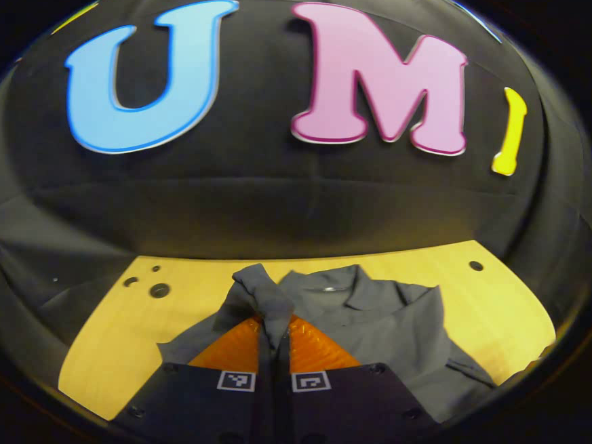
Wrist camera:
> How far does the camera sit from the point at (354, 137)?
around 303 millimeters
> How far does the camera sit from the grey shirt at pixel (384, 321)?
around 342 millimeters
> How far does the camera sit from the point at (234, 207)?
around 380 millimeters
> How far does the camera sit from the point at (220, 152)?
around 303 millimeters
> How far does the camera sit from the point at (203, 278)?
around 443 millimeters
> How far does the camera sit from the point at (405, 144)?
around 313 millimeters
